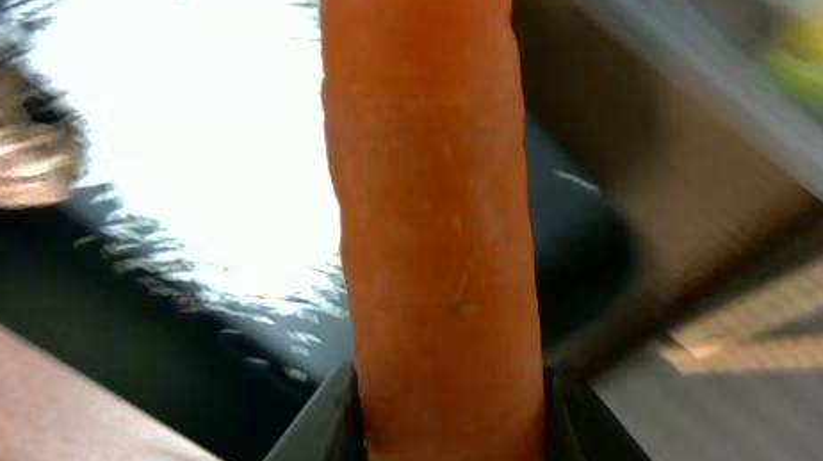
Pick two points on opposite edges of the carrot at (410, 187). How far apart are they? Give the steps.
Physical size ≈ 2.6 cm
Edge pixels: (336, 193), (527, 179)
Size in pixels = √((527 − 336)² + (193 − 179)²) = 192 px
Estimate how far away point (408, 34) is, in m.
0.070
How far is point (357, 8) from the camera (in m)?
0.072
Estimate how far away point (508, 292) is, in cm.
7.7
